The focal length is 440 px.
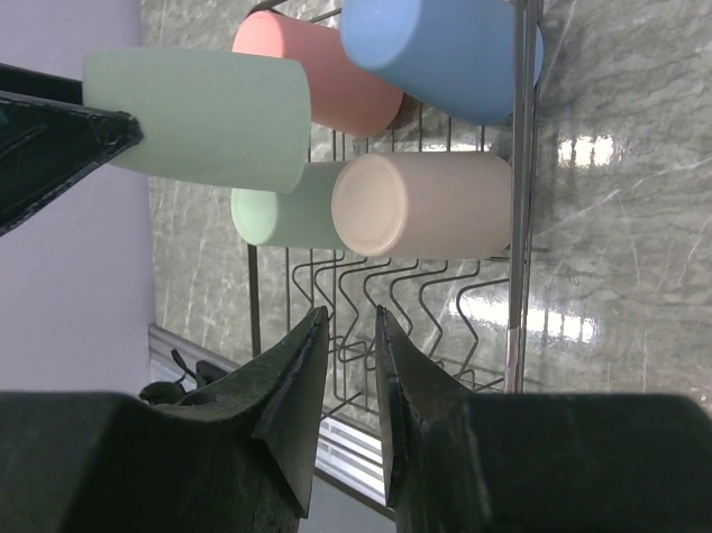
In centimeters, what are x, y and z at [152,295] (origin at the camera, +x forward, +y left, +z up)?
(85.3, 39.1, -5.6)

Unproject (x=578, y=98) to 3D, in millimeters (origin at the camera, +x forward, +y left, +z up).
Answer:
(316, -163, 123)

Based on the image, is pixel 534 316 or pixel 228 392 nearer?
pixel 228 392

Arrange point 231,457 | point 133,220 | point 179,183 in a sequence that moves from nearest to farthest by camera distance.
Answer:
point 231,457, point 179,183, point 133,220

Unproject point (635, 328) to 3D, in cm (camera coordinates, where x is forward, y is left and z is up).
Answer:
(30.8, -19.9, -4.4)

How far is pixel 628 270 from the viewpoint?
0.307 meters

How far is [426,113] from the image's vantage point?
404 millimetres

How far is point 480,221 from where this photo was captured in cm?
26.6

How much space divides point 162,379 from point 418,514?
0.880 m

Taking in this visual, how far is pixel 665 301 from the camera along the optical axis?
0.964 ft

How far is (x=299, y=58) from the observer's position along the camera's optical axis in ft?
1.011

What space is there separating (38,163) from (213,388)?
0.557ft

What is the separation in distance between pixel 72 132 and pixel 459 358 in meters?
0.339

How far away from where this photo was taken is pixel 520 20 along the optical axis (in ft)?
0.756

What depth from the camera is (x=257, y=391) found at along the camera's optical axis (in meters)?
0.080

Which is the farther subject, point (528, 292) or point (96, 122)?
point (528, 292)

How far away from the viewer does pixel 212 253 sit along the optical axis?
26.85 inches

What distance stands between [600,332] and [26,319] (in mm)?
809

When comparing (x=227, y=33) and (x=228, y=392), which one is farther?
(x=227, y=33)

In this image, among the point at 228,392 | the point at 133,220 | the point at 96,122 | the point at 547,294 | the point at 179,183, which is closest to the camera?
the point at 228,392

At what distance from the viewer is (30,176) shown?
0.629 feet

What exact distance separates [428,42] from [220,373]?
59.5cm

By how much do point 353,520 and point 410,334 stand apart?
257 millimetres
